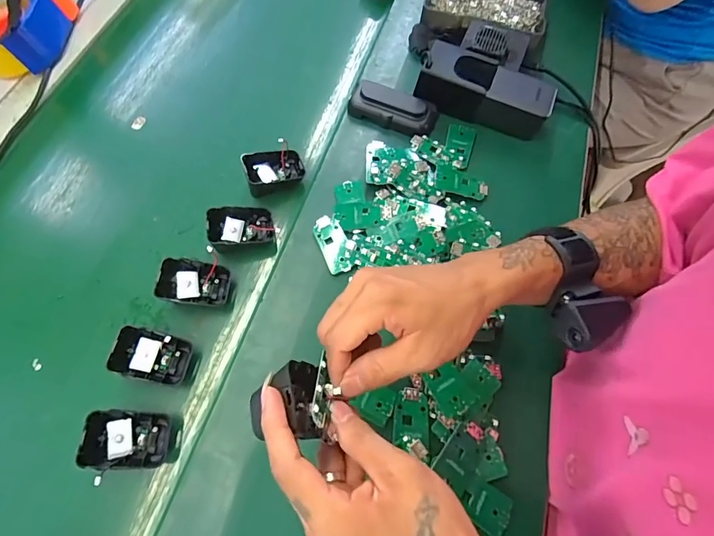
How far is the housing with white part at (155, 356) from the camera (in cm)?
40.6
